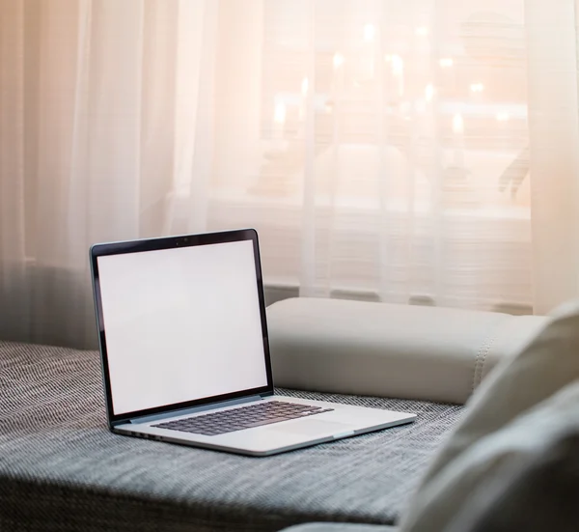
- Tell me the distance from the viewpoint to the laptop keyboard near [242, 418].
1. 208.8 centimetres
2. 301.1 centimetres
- 1
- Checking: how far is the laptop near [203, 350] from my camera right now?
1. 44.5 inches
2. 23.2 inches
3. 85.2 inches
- 3
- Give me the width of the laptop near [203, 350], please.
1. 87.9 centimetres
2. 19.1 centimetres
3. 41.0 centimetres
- 3
